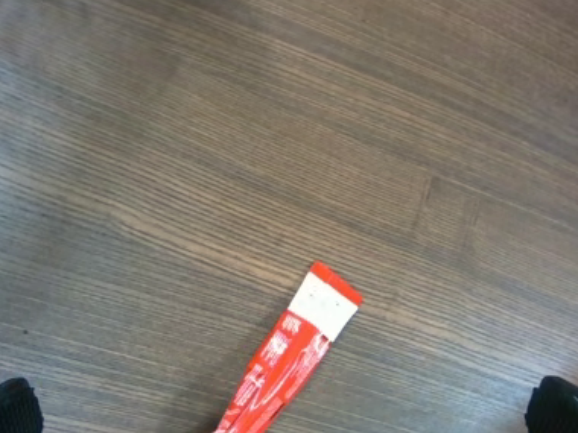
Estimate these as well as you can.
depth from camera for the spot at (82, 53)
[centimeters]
26.0 cm.

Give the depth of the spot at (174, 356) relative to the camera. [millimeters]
250 mm.

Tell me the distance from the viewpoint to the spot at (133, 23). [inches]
10.6 in.

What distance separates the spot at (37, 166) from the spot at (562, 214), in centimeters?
31.9 cm.

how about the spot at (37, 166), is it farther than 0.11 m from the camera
Yes.

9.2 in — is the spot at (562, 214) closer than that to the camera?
No.

